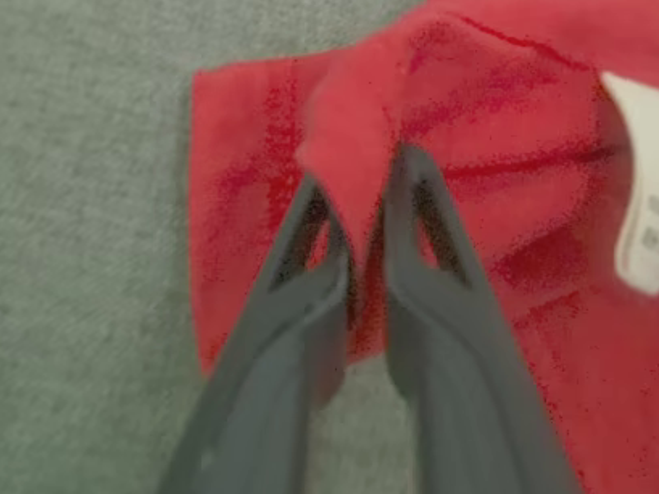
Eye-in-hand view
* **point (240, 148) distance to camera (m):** 0.127
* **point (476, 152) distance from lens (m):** 0.121
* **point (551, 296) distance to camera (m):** 0.133
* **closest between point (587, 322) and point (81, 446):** point (81, 446)
